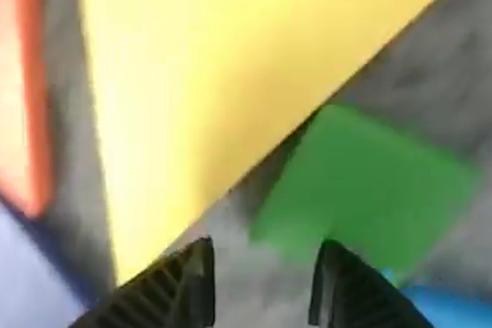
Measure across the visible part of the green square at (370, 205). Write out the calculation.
Real size ≈ 3.4 cm
Opposite edges: (284, 165), (440, 237)
Size in the image = sqrt((440 - 284)^2 + (237 - 165)^2) = 172 px
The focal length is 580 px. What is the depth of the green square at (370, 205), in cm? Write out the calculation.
Distance from the camera = focal length * real size / size in the image = 580 * 3.4 / 172 = 11.5 cm
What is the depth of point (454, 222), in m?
0.124
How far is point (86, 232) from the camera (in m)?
0.131
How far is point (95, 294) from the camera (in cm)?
13.7
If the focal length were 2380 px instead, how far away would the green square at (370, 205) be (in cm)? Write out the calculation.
Distance from the camera = focal length * real size / size in the image = 2380 * 3.4 / 172 = 47.0 cm
